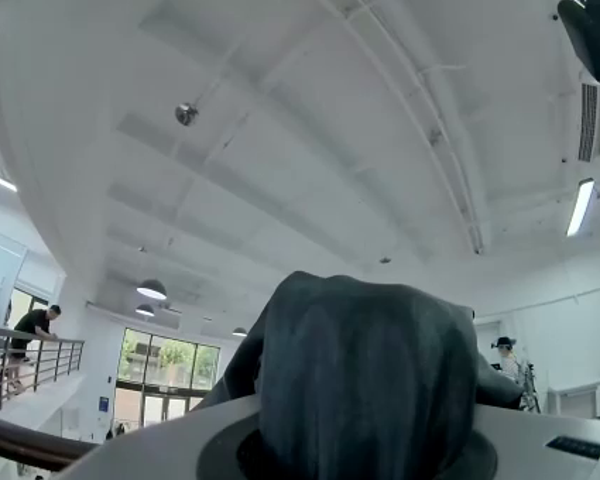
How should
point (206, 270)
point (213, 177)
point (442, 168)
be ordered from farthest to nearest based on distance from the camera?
point (206, 270)
point (213, 177)
point (442, 168)

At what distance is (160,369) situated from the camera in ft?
19.06

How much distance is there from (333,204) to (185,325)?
5484 millimetres

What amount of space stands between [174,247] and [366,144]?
4.27m

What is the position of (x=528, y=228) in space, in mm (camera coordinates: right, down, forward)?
(3830, -413, 2444)

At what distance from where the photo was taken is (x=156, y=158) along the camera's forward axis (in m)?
2.81

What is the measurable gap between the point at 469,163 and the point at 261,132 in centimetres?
238.0

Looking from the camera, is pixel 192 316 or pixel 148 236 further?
pixel 192 316

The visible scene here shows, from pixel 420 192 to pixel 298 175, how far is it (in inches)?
67.08

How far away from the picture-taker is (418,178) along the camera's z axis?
252.7 centimetres

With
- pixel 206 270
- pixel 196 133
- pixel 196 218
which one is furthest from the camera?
pixel 206 270

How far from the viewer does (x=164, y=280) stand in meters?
5.50

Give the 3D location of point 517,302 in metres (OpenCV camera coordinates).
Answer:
(3.694, 0.925, 2.401)

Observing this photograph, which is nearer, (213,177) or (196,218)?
(213,177)

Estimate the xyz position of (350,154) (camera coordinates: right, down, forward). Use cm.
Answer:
(58.7, -105.5, 252.2)

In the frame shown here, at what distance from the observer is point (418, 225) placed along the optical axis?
3.27 metres

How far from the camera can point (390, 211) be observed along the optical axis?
314.7 cm

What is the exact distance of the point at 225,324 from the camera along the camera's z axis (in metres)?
6.70

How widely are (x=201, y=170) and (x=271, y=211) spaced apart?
1.22 m

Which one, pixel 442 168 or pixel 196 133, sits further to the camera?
pixel 196 133

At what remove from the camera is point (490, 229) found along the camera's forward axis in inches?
109.53

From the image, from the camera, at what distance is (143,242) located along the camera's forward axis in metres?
4.38

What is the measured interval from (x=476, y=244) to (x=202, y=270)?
230.56 inches
